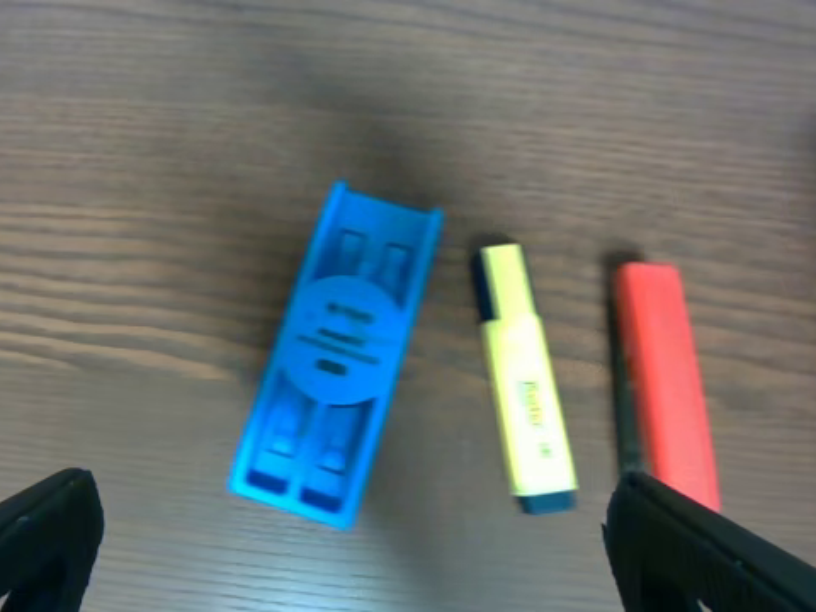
> In which direction and by how much should the end effector translate sideways to align with the red marker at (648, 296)? Tell me briefly.
Best guess: 0.125 m to the right.
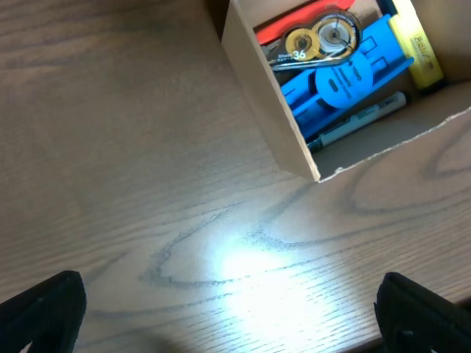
> In which direction and by how much should the end effector translate sideways to align with the yellow marker at (425, 69)? Tell me briefly.
Best guess: 0.186 m to the right.
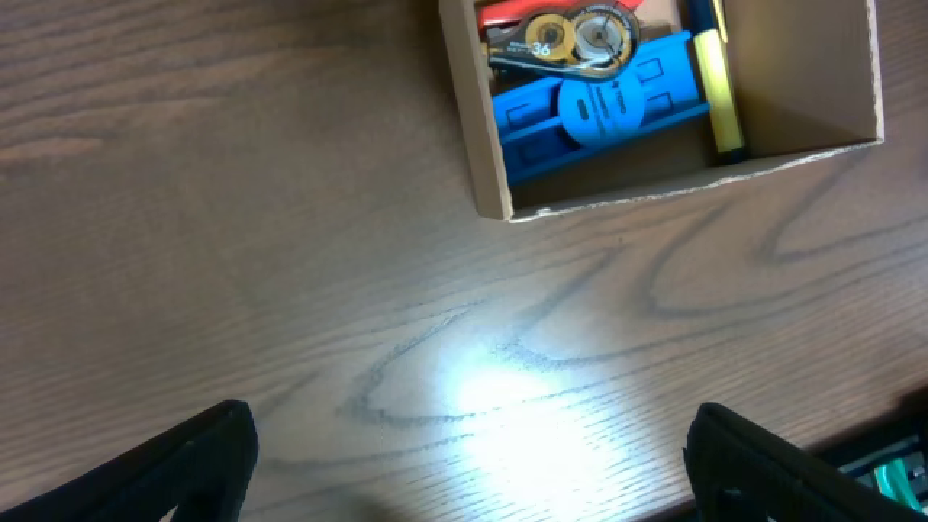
> In which direction and by how much should the end effector translate sideways to align with the marker at (706, 41)? Tell me briefly.
Best guess: 0.149 m to the right.
